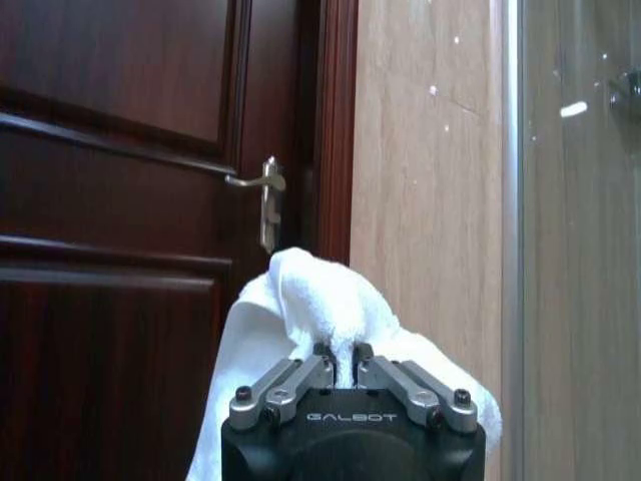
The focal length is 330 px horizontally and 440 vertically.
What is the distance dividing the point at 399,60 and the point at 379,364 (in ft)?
2.301

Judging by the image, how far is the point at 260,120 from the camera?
707 mm

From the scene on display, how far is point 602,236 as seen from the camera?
1160 millimetres

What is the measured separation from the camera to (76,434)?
0.533m

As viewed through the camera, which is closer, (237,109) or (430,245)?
(237,109)

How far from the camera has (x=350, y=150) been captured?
2.127ft

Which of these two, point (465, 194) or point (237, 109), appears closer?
point (237, 109)

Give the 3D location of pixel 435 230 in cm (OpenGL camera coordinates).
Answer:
(26.8, 2.5, -77.5)

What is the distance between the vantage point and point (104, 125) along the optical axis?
563 mm

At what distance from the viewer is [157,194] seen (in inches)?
23.56

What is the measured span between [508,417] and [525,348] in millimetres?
141

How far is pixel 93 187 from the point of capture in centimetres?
55.7

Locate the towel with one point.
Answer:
[326,305]

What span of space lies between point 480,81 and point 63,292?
1002 millimetres

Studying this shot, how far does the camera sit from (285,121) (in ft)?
2.377

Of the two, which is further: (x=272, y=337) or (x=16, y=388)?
(x=16, y=388)

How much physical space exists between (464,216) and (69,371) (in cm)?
85.5

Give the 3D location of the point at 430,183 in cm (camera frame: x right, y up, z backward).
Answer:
(25.5, 10.9, -77.2)
